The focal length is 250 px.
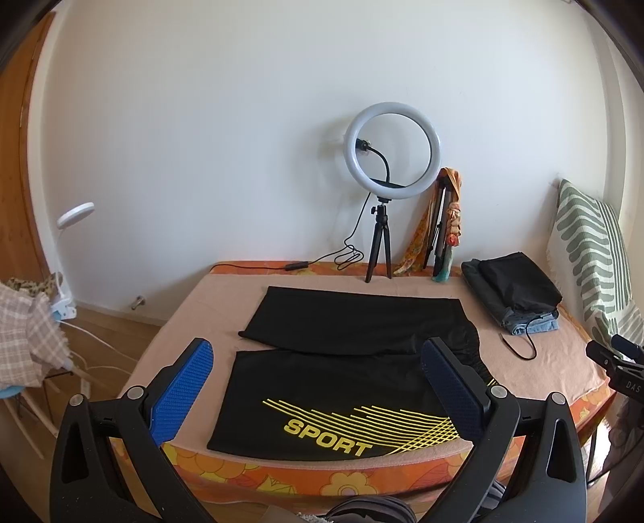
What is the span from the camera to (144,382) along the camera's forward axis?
340 mm

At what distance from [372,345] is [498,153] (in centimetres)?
71.4

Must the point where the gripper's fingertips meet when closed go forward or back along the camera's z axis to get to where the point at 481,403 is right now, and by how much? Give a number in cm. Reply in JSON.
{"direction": "back", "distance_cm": 7.2}

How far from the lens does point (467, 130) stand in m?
0.562

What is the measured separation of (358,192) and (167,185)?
0.609 metres

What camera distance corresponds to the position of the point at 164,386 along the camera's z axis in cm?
6.8

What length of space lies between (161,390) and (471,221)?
85.6cm

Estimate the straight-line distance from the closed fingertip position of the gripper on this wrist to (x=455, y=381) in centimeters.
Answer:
7.5

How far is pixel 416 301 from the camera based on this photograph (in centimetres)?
57.5

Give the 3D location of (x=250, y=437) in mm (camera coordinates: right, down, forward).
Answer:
(-96, 237, 275)

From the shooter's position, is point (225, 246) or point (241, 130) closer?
point (241, 130)

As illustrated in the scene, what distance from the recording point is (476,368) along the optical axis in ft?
1.217

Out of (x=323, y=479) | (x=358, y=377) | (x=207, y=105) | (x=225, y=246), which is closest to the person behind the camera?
(x=323, y=479)

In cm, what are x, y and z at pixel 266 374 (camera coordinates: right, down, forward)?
(-9.0, 18.1, 38.4)

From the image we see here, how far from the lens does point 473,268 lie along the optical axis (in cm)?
65.1

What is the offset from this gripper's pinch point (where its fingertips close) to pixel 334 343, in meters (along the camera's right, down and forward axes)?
(0.027, 0.109, 0.320)

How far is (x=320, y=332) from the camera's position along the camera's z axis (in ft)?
1.576

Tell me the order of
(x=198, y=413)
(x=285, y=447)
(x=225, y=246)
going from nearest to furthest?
(x=285, y=447) → (x=198, y=413) → (x=225, y=246)

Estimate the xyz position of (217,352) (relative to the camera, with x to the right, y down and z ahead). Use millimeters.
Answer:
(-197, 163, 427)

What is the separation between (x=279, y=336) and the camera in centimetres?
46.9

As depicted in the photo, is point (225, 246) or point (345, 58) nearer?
point (345, 58)

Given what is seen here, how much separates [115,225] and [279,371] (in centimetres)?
88.4

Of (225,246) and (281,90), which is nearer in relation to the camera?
(281,90)

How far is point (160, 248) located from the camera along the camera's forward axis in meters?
0.766

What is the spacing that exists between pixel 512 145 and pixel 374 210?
0.562m

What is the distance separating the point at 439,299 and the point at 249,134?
672 millimetres

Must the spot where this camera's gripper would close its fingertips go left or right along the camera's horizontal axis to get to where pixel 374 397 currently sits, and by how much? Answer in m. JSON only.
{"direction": "right", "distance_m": 0.086}
